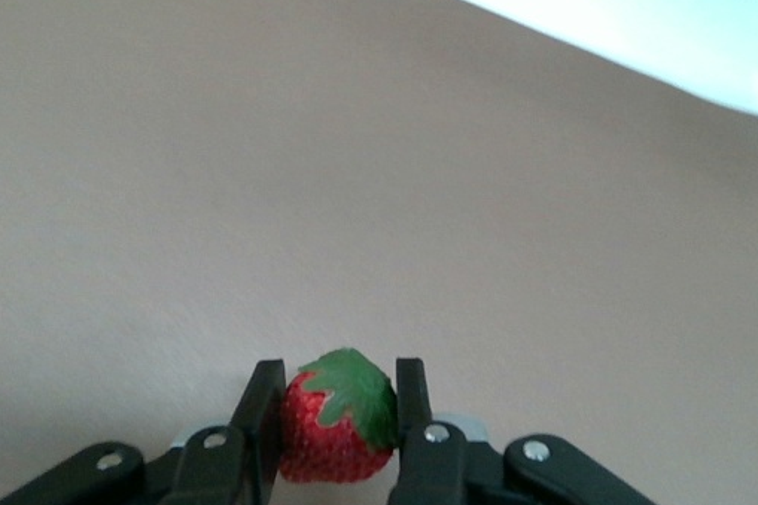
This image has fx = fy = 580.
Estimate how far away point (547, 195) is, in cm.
26.2
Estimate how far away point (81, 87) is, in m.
0.23
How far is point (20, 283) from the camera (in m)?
0.20
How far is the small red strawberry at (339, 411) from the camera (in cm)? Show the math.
Physical size ≈ 3.1 cm
Opposite edges: (339, 349), (339, 483)
Size in pixels = 483 − 349 = 134 px
Distance = focal length × physical size ÷ size in pixels = 580 × 3.1 ÷ 134 = 13.4 cm
